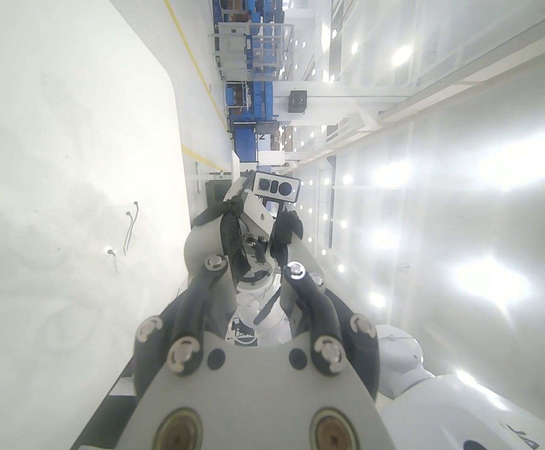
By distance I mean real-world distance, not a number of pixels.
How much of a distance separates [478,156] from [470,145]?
225 mm

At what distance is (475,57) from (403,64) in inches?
48.13

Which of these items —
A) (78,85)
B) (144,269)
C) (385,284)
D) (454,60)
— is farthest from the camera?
(385,284)

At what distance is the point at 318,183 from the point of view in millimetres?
6605

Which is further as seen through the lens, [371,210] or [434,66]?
[371,210]

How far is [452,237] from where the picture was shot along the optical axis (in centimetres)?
331.0

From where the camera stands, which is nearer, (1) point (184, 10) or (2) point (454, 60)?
(1) point (184, 10)

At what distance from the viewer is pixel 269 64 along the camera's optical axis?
4.558 metres

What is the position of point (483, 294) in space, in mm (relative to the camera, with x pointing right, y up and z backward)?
(3497, -1119, -3002)

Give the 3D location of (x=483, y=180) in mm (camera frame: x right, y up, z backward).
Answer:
(3449, 667, -2949)

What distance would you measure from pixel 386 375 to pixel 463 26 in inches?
209.04

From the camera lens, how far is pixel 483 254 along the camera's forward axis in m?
2.979

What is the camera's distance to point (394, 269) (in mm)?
4267

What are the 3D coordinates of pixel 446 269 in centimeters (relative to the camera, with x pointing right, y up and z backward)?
(331.5, -83.6, -341.3)

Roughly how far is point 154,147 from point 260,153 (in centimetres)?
593.0

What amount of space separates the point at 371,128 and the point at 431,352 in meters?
4.907

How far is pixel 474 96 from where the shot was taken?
3.061m

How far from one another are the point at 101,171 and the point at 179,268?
1.140 feet

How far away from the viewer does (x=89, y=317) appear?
258 mm

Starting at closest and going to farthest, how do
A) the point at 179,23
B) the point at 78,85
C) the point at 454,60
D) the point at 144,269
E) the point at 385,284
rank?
the point at 78,85 < the point at 144,269 < the point at 179,23 < the point at 454,60 < the point at 385,284

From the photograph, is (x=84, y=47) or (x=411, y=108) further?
(x=411, y=108)

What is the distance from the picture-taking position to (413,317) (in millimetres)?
3902

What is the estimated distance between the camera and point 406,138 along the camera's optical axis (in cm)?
399.2
